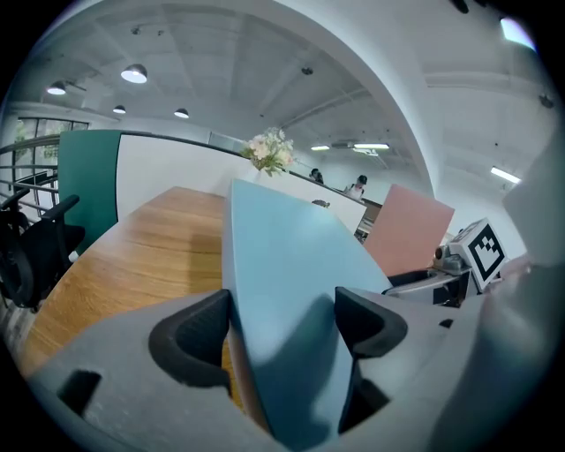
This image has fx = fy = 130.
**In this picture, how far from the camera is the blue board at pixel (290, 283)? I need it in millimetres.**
94

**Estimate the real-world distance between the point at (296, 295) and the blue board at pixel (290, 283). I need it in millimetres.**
9

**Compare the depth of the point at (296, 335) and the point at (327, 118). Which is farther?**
point at (327, 118)

